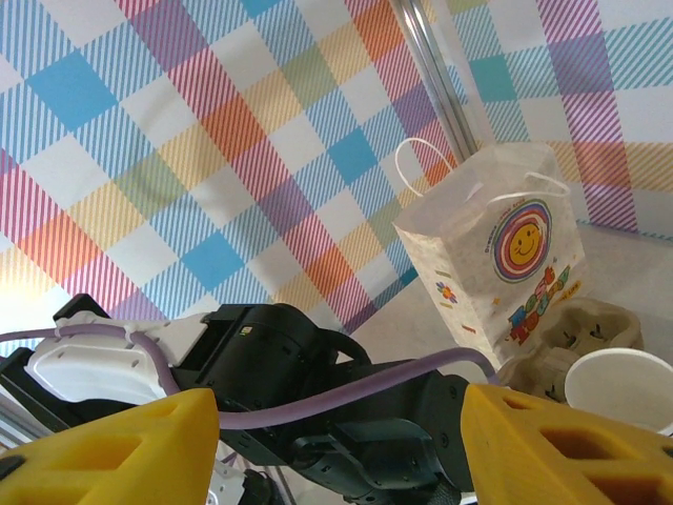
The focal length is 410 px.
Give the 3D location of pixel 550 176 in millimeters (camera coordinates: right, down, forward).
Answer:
(286, -102, 537)

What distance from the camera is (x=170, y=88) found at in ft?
2.214

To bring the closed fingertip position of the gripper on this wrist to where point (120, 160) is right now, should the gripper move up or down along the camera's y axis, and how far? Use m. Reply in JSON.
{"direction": "up", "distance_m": 0.188}

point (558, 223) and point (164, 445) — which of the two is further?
point (558, 223)

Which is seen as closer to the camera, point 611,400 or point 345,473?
point 345,473

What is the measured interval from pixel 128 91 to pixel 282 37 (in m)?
0.277

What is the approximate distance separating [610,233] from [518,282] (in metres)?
0.309

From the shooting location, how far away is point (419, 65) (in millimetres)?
856

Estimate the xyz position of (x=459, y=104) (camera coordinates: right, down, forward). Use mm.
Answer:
(275, -323, 889)

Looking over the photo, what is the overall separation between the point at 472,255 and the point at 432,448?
14.37 inches

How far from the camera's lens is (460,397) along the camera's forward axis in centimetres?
22.0

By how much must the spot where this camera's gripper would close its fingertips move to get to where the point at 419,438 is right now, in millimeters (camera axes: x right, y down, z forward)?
(41, 54, 105)

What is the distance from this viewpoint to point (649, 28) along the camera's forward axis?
522mm

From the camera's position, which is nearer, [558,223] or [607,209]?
[558,223]

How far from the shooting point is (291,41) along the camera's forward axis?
2.417 ft

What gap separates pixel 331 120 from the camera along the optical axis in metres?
0.808

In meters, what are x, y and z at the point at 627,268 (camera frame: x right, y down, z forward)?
(0.479, 0.024, 0.663)

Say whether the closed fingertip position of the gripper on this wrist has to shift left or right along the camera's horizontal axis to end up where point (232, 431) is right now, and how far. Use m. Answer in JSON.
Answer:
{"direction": "left", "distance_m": 0.055}

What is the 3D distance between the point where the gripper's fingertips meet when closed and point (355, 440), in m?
0.147

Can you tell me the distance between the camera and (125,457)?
0.229 feet

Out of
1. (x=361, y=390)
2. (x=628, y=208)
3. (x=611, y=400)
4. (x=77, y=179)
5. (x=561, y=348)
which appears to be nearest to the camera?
(x=361, y=390)

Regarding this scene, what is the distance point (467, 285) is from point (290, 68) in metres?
0.500

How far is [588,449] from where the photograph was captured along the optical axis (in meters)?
0.070

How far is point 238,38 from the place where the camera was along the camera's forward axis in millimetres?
698

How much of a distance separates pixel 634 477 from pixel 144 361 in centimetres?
27.1

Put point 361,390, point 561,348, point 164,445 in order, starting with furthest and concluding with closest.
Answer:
point 561,348
point 361,390
point 164,445

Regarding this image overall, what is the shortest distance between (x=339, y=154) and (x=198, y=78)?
0.294 meters
